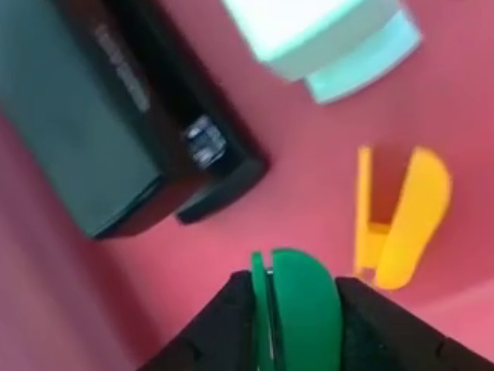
[request] Would pushing the small yellow stapler at [399, 215] toward the small green stapler at [298, 353] send it rightward in this image?
[reply] no
[request] Would the lens need a shorter focus distance for the small yellow stapler at [399, 215] than for the small green stapler at [298, 353]?
[reply] no
[request] Suppose a radar at the camera lens pinged once. Would the echo off the small green stapler at [298, 353] arrive before the echo off the small yellow stapler at [399, 215]?
[reply] yes
[request] Shifting my gaze from the small yellow stapler at [399, 215] to the small green stapler at [298, 353] in this shot, do my eyes move right or left?
[reply] left
